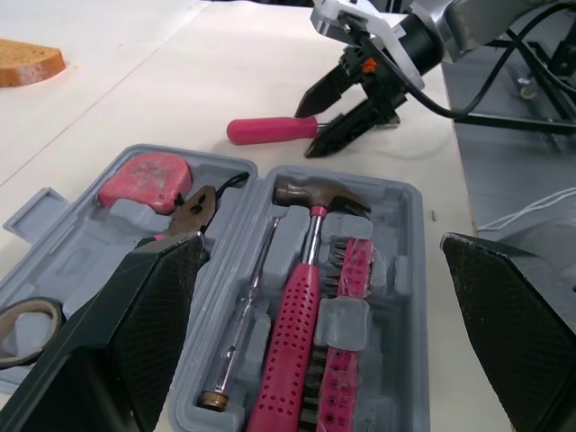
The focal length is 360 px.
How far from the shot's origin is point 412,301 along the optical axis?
0.677ft

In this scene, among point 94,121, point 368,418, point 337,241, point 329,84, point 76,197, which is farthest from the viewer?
point 94,121

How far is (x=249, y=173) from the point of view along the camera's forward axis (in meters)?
0.29

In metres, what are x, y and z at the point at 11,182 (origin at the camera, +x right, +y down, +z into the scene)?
(-0.236, -0.027, 0.296)

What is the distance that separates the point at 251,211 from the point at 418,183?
0.500ft

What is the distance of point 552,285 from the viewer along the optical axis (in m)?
0.07

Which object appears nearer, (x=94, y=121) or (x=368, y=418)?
(x=368, y=418)

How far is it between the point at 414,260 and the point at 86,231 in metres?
0.23

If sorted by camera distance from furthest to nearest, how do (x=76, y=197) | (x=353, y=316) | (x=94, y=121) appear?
(x=94, y=121), (x=76, y=197), (x=353, y=316)

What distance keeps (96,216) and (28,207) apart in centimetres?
4.2

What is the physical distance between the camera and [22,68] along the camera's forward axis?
406 mm

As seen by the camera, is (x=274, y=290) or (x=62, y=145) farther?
(x=62, y=145)

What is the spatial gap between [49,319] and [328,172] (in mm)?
209

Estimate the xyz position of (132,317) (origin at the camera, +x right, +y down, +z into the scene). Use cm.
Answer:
(-2.7, 1.8, 6.1)

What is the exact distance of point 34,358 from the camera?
18.4 centimetres

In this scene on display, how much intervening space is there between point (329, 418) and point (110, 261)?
0.16 meters

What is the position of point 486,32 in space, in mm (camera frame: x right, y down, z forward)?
(156, -144, 277)

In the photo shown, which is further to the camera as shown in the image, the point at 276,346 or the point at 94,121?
the point at 94,121

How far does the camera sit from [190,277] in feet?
0.30

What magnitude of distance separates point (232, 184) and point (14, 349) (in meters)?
0.17

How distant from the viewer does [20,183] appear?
0.973ft

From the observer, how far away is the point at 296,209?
10.19 inches

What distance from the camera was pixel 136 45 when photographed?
50.4cm
